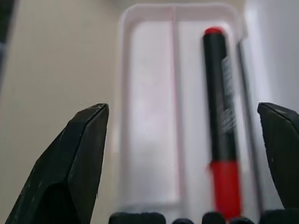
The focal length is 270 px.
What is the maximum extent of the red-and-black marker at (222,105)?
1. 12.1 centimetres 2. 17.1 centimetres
1. 12.1 centimetres

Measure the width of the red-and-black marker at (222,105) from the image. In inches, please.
0.5 inches

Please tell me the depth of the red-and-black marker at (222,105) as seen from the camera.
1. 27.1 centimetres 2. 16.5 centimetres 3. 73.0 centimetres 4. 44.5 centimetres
2. 16.5 centimetres

